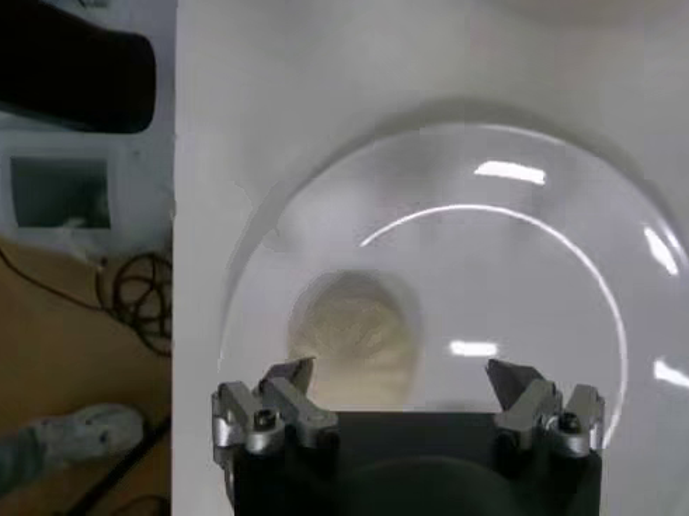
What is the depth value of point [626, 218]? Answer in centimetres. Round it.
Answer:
29 centimetres
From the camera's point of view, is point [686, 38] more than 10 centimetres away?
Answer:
yep
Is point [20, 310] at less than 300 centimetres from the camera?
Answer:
yep
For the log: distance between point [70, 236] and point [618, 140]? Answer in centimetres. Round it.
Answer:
87 centimetres
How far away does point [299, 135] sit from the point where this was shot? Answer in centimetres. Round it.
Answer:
31 centimetres
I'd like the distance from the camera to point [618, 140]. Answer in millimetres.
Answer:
300 millimetres
